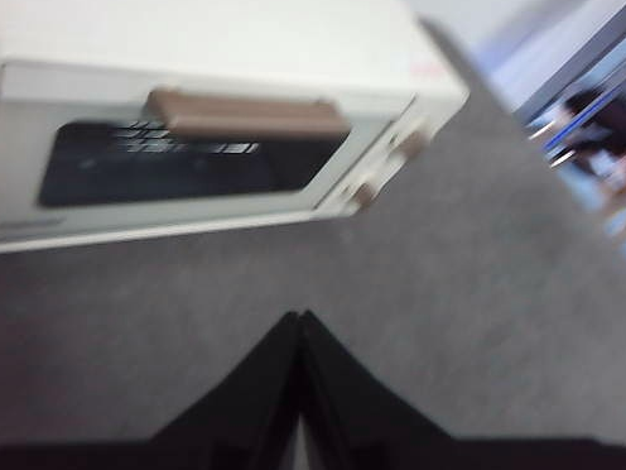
Quick one: depth of point (97, 331)?
Answer: about 416mm
Which is farther from the spot the photo was taken from, point (171, 313) or point (502, 132)?
Answer: point (502, 132)
In this picture, how far from the camera is point (9, 254)?
Answer: about 414mm
I need to know which is nearer the camera, point (389, 360) or point (264, 126).
Answer: point (264, 126)
How far away from the viewer does point (511, 282) sit?
Answer: about 717mm
